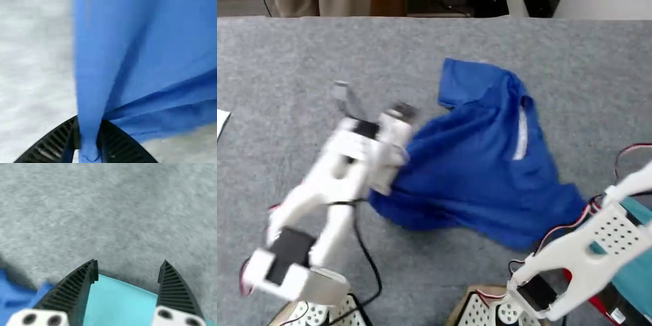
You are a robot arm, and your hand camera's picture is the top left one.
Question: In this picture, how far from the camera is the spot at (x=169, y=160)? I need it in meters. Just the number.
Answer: 0.190

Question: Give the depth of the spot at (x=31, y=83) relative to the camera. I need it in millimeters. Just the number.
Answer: 150

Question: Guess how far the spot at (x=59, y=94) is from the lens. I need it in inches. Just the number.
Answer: 6.1

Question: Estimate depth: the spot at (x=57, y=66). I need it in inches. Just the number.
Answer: 5.7

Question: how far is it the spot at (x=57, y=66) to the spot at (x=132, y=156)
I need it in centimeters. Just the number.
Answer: 8.1

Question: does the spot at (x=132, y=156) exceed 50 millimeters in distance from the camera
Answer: yes

